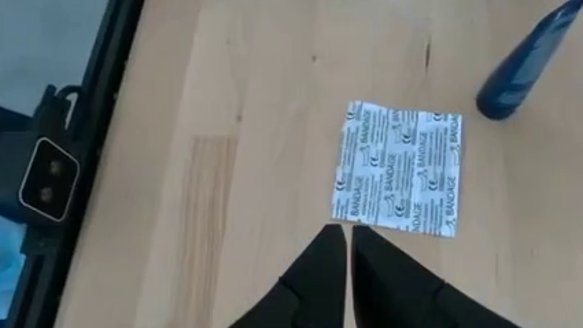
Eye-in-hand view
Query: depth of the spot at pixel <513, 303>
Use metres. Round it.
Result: Somewhere near 0.27 metres.
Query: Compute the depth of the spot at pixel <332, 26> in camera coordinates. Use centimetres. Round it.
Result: Depth: 36 centimetres.
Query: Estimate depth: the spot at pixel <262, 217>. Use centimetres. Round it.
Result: Depth: 30 centimetres.
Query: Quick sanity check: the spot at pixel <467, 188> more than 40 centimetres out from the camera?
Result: No.
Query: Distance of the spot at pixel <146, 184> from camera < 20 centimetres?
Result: No.
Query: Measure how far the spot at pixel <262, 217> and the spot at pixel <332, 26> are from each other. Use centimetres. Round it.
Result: Around 17 centimetres.
